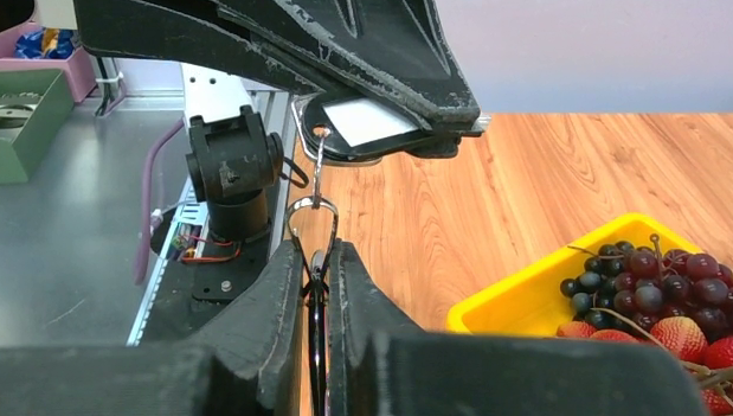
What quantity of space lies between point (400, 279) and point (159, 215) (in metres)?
0.28

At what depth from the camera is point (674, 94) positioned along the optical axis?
2.634ft

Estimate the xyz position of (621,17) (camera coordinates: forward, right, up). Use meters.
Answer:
(0.722, 0.346, 0.262)

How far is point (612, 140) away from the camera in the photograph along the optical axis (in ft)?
2.34

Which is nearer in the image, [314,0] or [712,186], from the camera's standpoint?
[314,0]

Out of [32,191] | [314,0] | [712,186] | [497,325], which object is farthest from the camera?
[712,186]

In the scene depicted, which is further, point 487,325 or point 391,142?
point 487,325

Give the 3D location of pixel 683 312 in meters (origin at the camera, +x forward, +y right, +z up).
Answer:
(0.411, 0.239, -0.079)

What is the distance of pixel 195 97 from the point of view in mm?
445

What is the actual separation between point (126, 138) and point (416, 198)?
16.18 inches

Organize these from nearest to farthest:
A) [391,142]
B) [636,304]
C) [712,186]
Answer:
[391,142]
[636,304]
[712,186]

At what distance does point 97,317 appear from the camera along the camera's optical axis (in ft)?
1.54

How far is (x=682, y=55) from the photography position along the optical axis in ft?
2.50

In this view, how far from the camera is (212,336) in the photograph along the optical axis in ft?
0.26

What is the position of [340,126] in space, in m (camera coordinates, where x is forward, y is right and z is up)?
(0.118, -0.006, 0.019)

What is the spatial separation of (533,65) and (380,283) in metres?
0.44

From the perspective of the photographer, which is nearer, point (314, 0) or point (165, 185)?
point (314, 0)

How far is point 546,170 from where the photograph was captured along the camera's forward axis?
2.176ft

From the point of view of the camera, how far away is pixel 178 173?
0.63 meters

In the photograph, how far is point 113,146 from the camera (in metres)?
0.67

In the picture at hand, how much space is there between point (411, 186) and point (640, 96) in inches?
16.56

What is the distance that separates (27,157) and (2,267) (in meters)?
0.16

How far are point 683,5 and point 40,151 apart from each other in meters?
0.88
